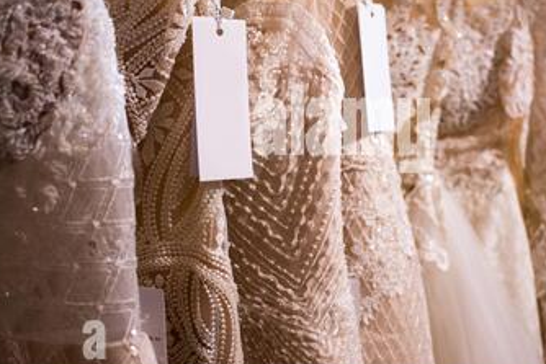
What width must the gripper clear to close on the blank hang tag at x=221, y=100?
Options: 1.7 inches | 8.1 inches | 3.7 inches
1.7 inches
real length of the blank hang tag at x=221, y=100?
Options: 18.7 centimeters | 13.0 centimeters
13.0 centimeters
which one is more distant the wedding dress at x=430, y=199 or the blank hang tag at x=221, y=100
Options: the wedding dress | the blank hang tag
the wedding dress
